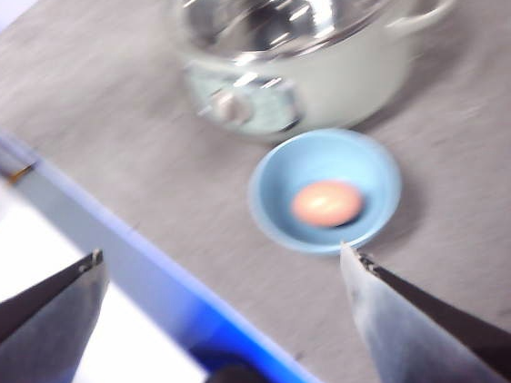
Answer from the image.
Q: How about the egg at <327, 203>, does it exceed 9 cm across? (Y/N)
A: N
Q: Can you estimate how far the bowl at <348, 156> is from the lid at <269, 11>? Roughly is fine. Tell me briefly.
A: They're about 21 cm apart.
Q: the depth at the lid at <269, 11>? Roughly is fine. Tell me briefly.
A: Around 48 cm.
Q: How long is the egg at <327, 203>, measured along its longest visible side? Roughly is fine. Tell me briefly.
A: Somewhere around 6 cm.
